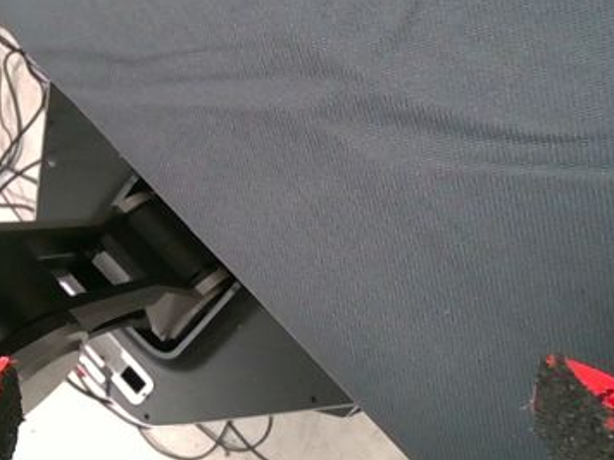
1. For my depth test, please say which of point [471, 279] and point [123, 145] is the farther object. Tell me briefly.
The farther one is point [123, 145].
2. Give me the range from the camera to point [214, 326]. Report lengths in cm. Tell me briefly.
Around 91.8 centimeters.
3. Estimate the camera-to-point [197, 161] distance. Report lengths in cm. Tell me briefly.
Somewhere near 19.8 centimeters.
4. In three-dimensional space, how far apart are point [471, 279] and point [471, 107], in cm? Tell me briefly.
Best guess: 4.4 centimeters.
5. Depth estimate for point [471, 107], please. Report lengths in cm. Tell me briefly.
Looks like 16.9 centimeters.
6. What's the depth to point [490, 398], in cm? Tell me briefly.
Approximately 18.3 centimeters.
